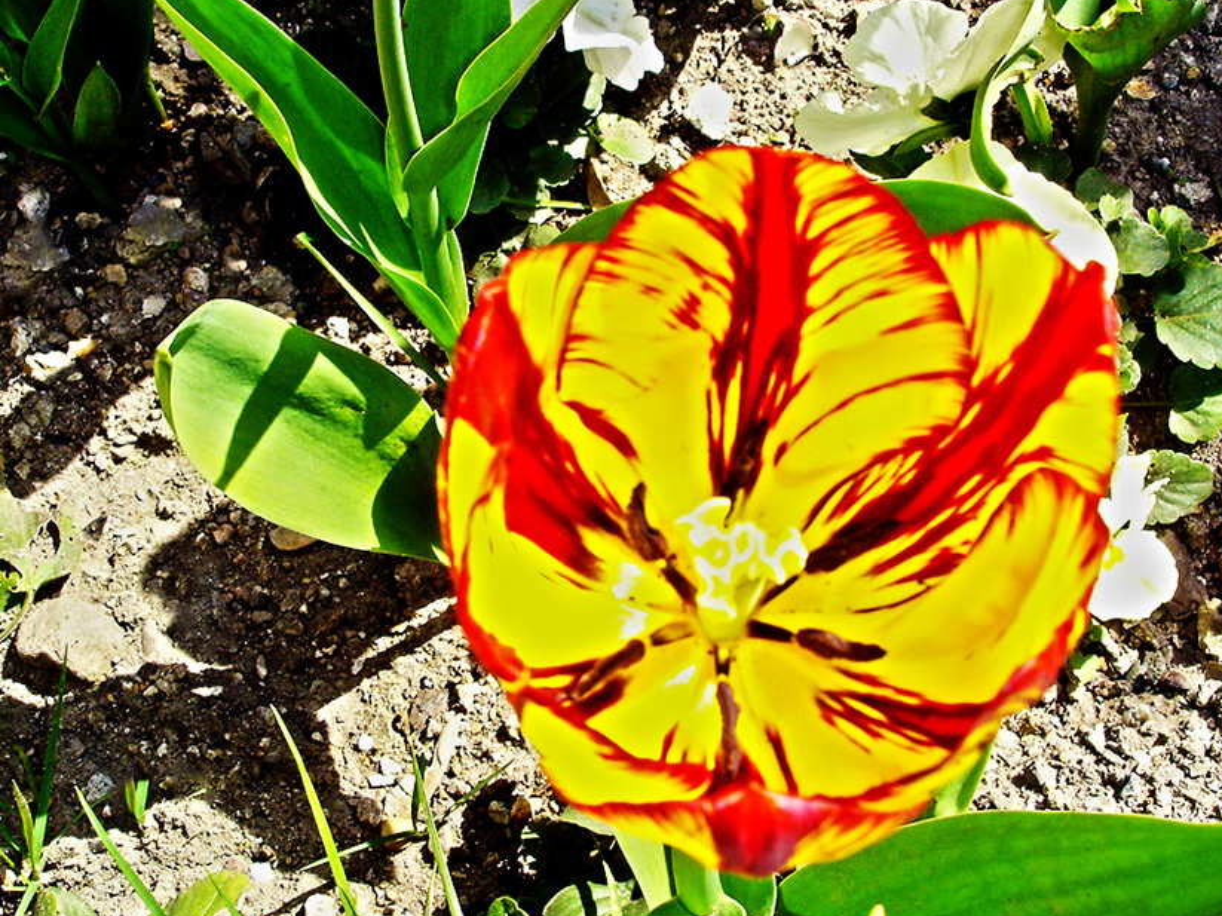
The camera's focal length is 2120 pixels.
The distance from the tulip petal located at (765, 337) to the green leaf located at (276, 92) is one hundred millimetres.
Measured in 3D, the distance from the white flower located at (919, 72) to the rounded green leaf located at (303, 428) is one hundred twenty-eight millimetres.
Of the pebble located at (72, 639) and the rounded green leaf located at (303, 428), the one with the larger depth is the pebble.
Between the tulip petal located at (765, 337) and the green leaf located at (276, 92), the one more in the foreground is the tulip petal.
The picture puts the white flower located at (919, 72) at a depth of three hundred seventy millimetres.
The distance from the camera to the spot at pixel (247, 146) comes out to four hundred nine millimetres.
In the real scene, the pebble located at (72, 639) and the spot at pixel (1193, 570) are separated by two hundred five millimetres, point to point.
